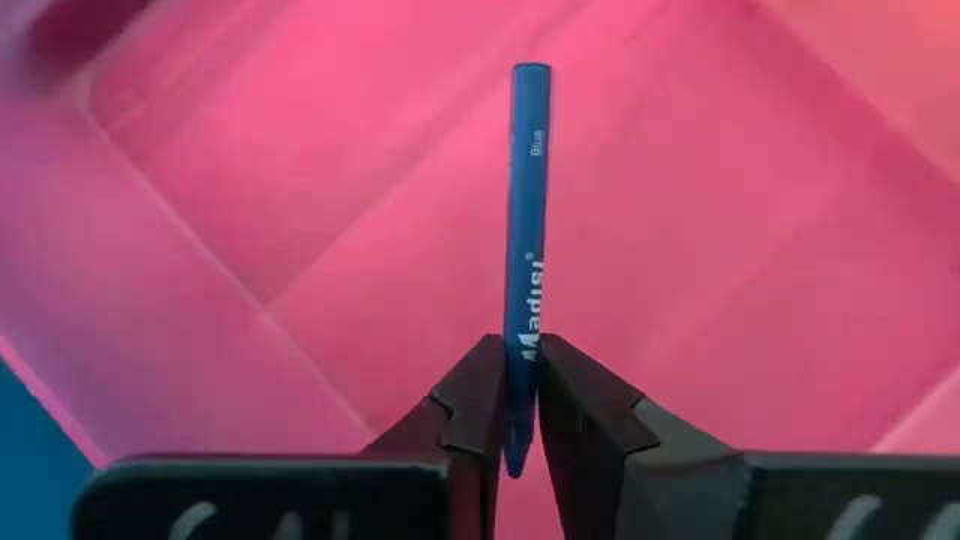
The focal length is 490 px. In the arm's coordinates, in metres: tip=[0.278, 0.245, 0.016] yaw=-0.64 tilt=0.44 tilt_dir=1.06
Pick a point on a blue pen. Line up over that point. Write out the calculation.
Blue pen: at (531, 74)
Where the gripper would land: (526, 351)
Gap right in the picture ≈ 0.001 m
Gap up in the picture ≈ 0.053 m
Picture right, in the arm's axes = (cos(yaw), sin(yaw)) = (cos(-0.64), sin(-0.64)) = (0.802, -0.597)
Picture up, in the arm's axes = (-sin(yaw), cos(yaw)) = (0.597, 0.802)
Move = gap right × picture right + gap up × picture up = 0.001 × (0.802, -0.597) + 0.053 × (0.597, 0.802) = (0.032, 0.042) m
Goal = tip + move = (0.278, 0.245) + (0.032, 0.042) = (0.310, 0.287) m
Length of the move = √(0.032² + 0.042²) = 0.053 m
Lined up already (within 0.02 m)? 0.053 ≥ 0.02, so no
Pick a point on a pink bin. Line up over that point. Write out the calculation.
Pink bin: at (255, 141)
Where the gripper would land: (526, 351)
Gap right in the picture ≈ -0.078 m
Gap up in the picture ≈ 0.061 m
Picture right, in the arm's axes = (cos(yaw), sin(yaw)) = (cos(-0.64), sin(-0.64)) = (0.802, -0.597)
Picture up, in the arm's axes = (-sin(yaw), cos(yaw)) = (0.597, 0.802)
Move = gap right × picture right + gap up × picture up = -0.078 × (0.802, -0.597) + 0.061 × (0.597, 0.802) = (-0.026, 0.095) m
Goal = tip + move = (0.278, 0.245) + (-0.026, 0.095) = (0.252, 0.340) m
Length of the move = √((-0.026)² + 0.095²) = 0.098 m
Lined up already (within 0.02 m)? 0.098 ≥ 0.02, so no
